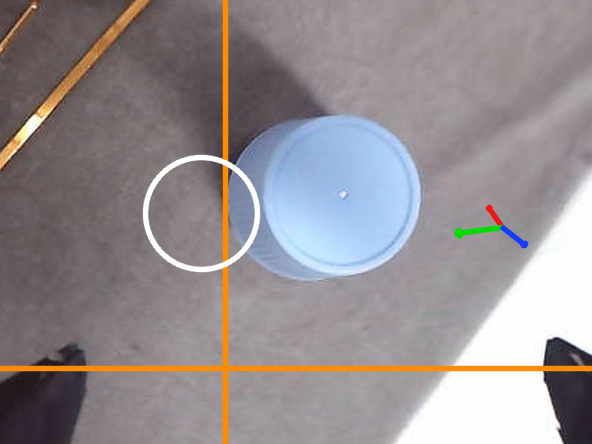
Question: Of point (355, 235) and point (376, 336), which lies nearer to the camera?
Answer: point (355, 235)

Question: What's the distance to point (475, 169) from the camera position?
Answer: 13.9 inches

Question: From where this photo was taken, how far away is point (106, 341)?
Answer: 13.1 inches

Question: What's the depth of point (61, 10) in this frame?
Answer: 13.0 inches

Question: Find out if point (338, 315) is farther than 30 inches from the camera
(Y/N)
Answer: N

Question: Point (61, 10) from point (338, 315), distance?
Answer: 8.7 inches

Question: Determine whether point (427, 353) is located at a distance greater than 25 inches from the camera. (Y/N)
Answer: N

